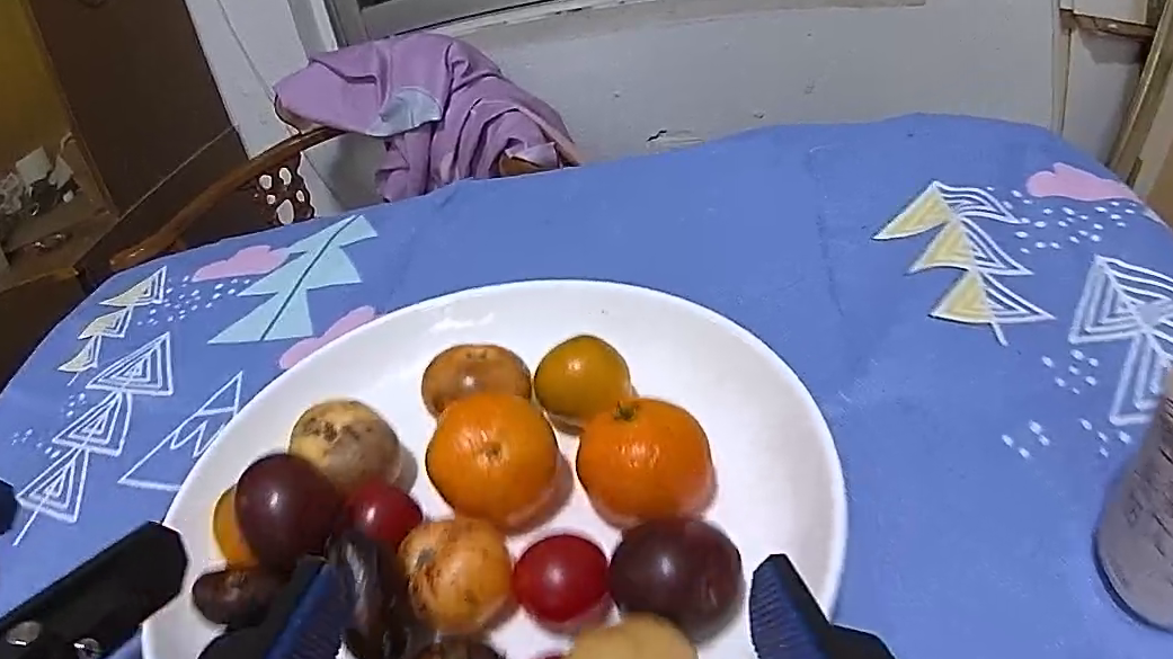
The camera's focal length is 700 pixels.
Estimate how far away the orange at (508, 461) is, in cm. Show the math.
True span ≈ 4.5 cm
Endpoints: (432, 436), (556, 477)
Span in pixels = √((556 - 432)² + (477 - 436)²) = 131 px
Distance from the camera = focal length · true span / span in pixels = 700 · 4.5 / 131 = 24.0 cm
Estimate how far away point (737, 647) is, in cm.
19.4
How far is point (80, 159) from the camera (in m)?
0.94
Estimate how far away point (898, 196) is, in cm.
37.6
